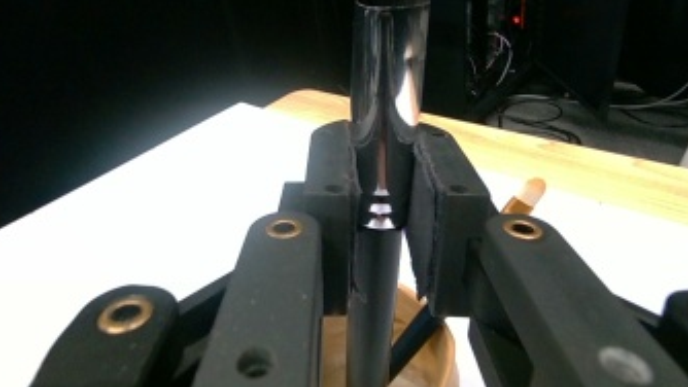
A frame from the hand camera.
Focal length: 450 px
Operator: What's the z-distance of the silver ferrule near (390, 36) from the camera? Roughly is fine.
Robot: 3 inches
